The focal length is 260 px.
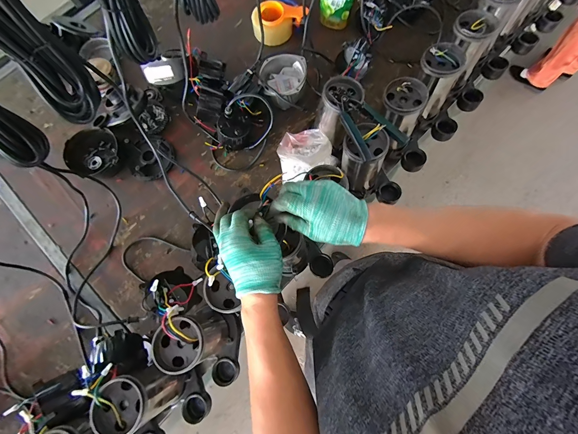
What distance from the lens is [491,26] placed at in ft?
1.983

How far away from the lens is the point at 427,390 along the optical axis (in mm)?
211

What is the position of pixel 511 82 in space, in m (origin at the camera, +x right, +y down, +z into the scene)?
(1.369, -0.827, 1.615)

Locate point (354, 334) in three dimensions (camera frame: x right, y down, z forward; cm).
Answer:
(8.2, 14.7, 32.9)

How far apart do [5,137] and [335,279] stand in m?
0.538

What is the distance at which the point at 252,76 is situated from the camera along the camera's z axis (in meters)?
0.691

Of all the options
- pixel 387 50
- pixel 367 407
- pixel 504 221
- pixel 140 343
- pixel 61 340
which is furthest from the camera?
pixel 387 50

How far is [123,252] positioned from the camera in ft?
2.236

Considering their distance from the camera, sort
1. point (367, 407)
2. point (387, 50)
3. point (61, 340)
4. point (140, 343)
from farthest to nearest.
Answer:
point (387, 50)
point (61, 340)
point (140, 343)
point (367, 407)

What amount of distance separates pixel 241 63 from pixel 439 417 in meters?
0.913

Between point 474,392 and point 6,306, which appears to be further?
point 6,306

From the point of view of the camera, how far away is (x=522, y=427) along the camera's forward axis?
157 millimetres

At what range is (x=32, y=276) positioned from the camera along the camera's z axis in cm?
67.0

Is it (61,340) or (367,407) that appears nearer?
(367,407)

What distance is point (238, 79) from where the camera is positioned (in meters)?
0.674

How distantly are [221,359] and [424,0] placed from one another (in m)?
1.085

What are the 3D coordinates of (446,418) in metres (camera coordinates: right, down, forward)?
(0.112, 0.144, 0.187)

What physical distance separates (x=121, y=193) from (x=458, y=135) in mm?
2096

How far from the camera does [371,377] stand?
258 mm

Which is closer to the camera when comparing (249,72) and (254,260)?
(254,260)

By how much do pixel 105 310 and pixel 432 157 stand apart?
161.1cm

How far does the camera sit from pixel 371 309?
329 millimetres

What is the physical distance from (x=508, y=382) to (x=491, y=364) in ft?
0.049
